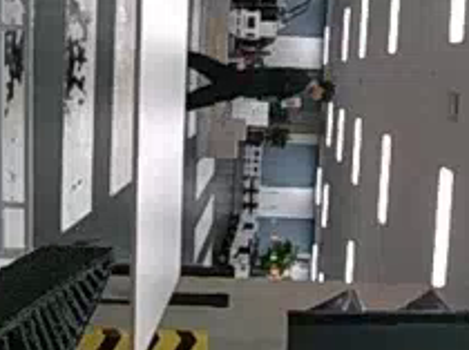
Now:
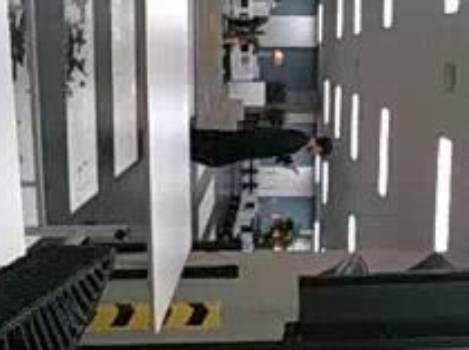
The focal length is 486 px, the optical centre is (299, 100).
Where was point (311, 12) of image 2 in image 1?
[318, 33]
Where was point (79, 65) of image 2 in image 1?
[78, 83]
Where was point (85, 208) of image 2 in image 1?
[77, 228]
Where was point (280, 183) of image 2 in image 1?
[280, 204]
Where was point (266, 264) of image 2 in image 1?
[258, 294]
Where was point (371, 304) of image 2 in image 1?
[361, 344]
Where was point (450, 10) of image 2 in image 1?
[454, 39]
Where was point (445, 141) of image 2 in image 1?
[446, 172]
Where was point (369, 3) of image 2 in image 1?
[375, 28]
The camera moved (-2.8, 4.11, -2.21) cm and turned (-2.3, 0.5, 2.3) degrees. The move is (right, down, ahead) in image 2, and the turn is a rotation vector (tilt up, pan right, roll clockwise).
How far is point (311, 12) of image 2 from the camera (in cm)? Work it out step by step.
In image 1: (318, 33)
Lens distortion: small
Without the rotation = (318, 33) rotated by (2.3, -0.5, -2.3) degrees = (311, 12)
Shift in x = 311 - 311 = 0 px, too small to triangulate
Estimated depth ≈ 1244.2 cm
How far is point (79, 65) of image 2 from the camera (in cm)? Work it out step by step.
In image 1: (78, 83)
Lens distortion: small
Without the rotation = (78, 83) rotated by (2.3, -0.5, -2.3) degrees = (72, 72)
Shift in x = 72 - 79 = -7 px, too small to triangulate
Estimated depth ≈ 267.4 cm
